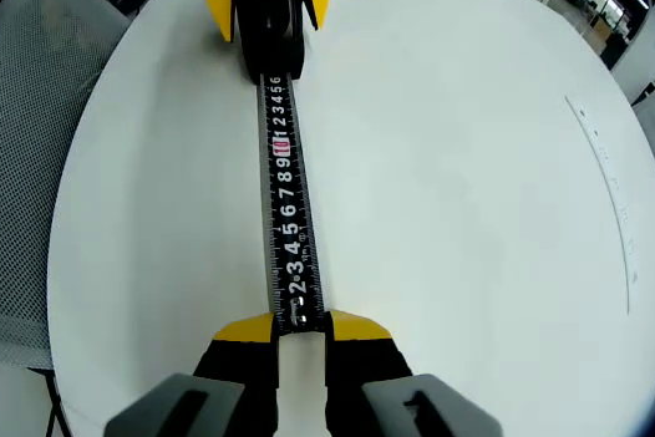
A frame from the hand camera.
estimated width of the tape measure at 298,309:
2.4 cm
